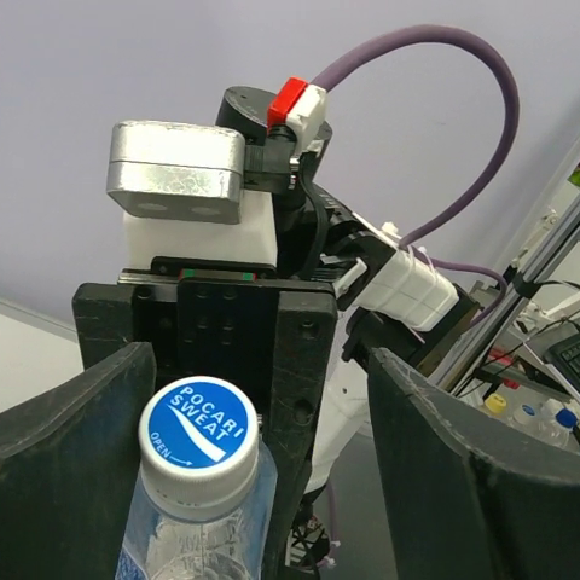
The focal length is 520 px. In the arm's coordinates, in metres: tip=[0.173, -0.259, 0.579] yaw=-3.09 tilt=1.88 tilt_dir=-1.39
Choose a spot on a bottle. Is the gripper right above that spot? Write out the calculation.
Bottle: pixel (208, 474)
Where the gripper would land: below the picture
Gap right in the picture: about -0.008 m
Gap up in the picture: about -0.038 m, ignoring height (the point only appears above the landing spot because of the viewpoint)
Picture right, in the arm's axes = (cos(yaw), sin(yaw)) = (cos(-3.09), sin(-3.09)) = (-0.999, -0.052)
Picture up, in the arm's axes = (-sin(yaw), cos(yaw)) = (0.052, -0.999)
Move = gap right * picture right + gap up * picture up = -0.008 * (-0.999, -0.052) + (-0.038) * (0.052, -0.999) = (0.006, 0.038) m
Goal = tip + move = (0.173, -0.259) + (0.006, 0.038) = (0.179, -0.221) m
Length of the move = sqrt(0.006^2 + 0.038^2) = 0.038 m
Lined up (within 0.02 m)? 0.038 >= 0.02, so no
